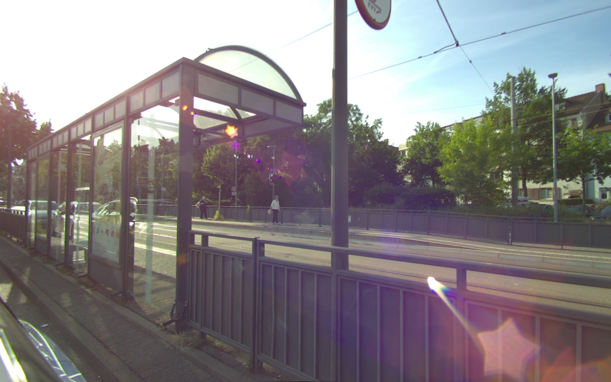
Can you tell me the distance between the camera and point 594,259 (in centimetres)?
777

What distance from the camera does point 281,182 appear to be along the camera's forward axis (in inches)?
1313

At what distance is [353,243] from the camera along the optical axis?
39.7 ft

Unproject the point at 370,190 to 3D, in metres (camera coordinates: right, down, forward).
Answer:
(6.21, 0.02, 28.38)

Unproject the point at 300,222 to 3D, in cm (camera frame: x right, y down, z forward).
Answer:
(-1, 177, 1778)

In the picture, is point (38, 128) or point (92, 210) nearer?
point (92, 210)

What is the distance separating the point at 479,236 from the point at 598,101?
45.0 m

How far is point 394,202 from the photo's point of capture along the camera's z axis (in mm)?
26649

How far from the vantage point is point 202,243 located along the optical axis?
1205 cm

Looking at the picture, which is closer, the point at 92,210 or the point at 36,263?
the point at 92,210

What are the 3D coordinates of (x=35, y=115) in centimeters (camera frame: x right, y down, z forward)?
(-1249, -341, 1493)

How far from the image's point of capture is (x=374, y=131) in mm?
41865

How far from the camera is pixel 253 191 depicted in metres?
31.5

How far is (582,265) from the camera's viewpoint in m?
7.76

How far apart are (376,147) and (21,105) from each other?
89.8ft

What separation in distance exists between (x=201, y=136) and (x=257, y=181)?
26.4 m

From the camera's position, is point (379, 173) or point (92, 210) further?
point (379, 173)

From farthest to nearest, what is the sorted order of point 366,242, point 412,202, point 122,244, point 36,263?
point 412,202 → point 366,242 → point 122,244 → point 36,263

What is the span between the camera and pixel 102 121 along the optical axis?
4.71 metres

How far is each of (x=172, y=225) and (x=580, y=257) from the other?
20580 millimetres

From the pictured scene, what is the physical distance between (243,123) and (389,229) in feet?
34.7

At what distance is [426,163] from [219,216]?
66.5 feet

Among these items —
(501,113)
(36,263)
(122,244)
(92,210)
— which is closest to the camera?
(92,210)
